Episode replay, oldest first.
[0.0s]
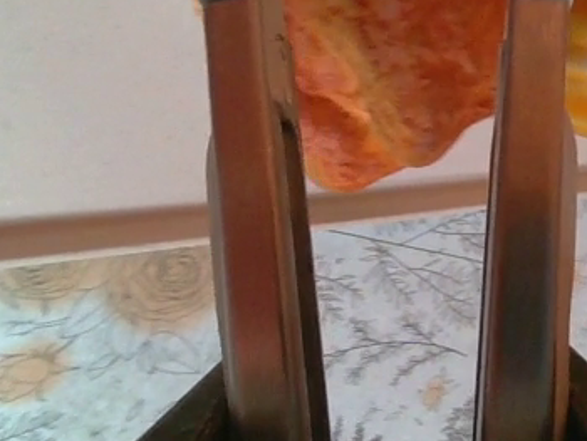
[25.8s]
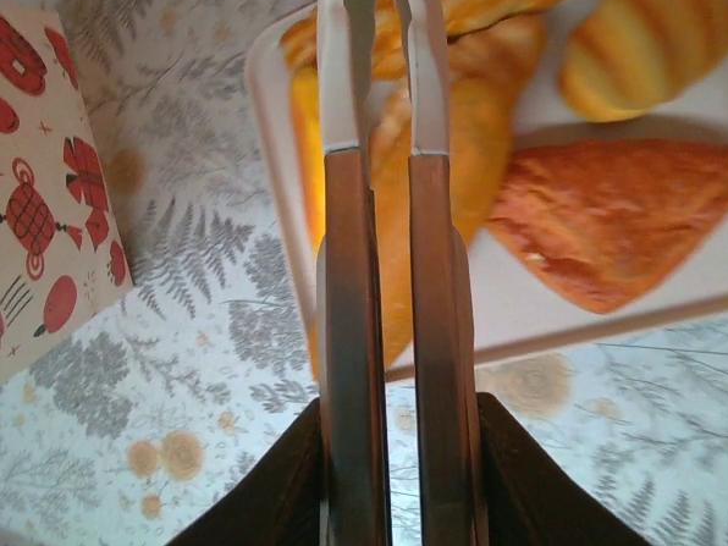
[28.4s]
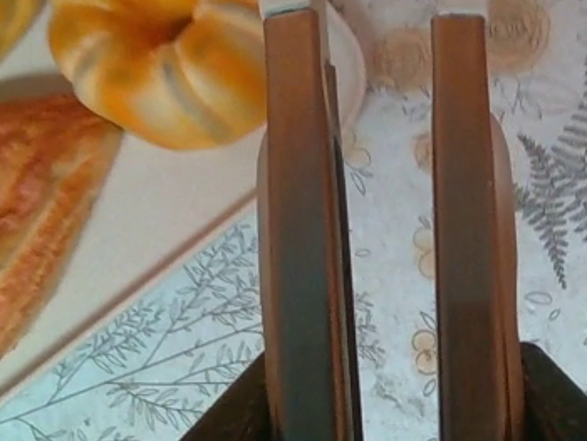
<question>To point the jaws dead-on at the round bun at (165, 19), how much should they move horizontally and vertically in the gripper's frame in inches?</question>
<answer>3.4 to the left, 0.3 up</answer>
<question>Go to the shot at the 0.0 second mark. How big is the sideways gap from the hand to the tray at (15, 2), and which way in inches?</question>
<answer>4.0 to the left</answer>
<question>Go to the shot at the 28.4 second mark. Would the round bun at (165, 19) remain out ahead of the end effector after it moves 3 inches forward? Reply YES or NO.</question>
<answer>YES.</answer>
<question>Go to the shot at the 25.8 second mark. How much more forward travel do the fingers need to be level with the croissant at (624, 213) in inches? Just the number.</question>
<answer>5.9</answer>
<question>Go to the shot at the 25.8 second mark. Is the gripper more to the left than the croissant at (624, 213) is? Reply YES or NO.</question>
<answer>YES.</answer>
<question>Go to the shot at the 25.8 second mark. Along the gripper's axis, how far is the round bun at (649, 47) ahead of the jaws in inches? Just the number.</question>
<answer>7.3</answer>
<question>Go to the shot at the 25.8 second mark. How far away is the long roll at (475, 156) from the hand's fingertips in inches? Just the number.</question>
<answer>6.5</answer>
